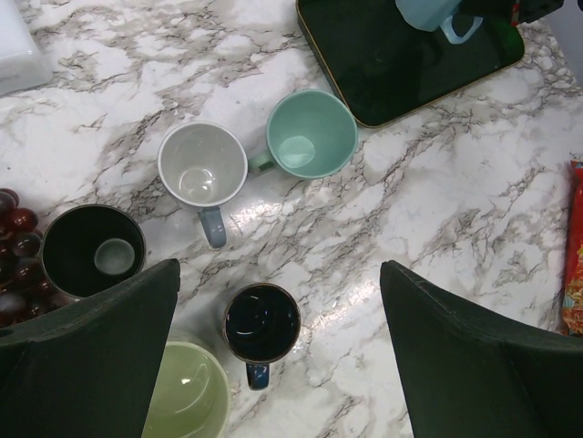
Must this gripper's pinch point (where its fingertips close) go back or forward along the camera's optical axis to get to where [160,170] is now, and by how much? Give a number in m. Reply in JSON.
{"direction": "forward", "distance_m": 0.116}

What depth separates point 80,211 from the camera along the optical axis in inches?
9.87

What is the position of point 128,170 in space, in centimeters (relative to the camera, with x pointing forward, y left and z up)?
(34.3, 15.9, 5.1)

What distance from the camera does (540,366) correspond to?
0.05 m

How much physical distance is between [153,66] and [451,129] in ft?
1.22

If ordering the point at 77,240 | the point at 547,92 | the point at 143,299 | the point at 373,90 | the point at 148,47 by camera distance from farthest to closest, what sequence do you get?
the point at 547,92
the point at 373,90
the point at 148,47
the point at 77,240
the point at 143,299

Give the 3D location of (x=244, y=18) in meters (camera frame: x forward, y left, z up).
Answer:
(0.401, 0.056, 0.232)

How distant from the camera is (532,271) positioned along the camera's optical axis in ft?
1.57

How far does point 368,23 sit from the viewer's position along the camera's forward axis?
17.65 inches

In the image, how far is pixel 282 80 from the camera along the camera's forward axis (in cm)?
40.5

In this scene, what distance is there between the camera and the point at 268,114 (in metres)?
0.39

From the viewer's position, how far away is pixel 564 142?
53.2 cm

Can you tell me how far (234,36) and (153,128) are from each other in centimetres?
14.0

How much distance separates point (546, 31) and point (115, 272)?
0.70 metres

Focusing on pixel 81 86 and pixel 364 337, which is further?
pixel 364 337

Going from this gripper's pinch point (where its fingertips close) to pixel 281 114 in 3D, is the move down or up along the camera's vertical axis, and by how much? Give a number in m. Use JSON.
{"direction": "up", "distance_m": 0.124}

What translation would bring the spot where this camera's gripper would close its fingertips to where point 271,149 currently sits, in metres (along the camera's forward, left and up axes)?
(0.176, 0.014, 0.086)

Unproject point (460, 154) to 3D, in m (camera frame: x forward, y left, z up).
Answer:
(0.469, -0.220, 0.091)

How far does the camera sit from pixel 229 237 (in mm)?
363

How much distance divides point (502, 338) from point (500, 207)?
1.559 ft

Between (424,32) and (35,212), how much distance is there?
19.67 inches

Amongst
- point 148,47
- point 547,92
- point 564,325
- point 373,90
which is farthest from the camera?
point 547,92

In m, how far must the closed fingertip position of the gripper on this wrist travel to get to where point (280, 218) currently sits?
0.23

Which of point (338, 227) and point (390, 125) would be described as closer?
point (338, 227)

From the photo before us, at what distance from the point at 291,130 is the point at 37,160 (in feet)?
0.80

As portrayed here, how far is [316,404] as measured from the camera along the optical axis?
36.7 cm

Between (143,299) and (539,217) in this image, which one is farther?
(539,217)
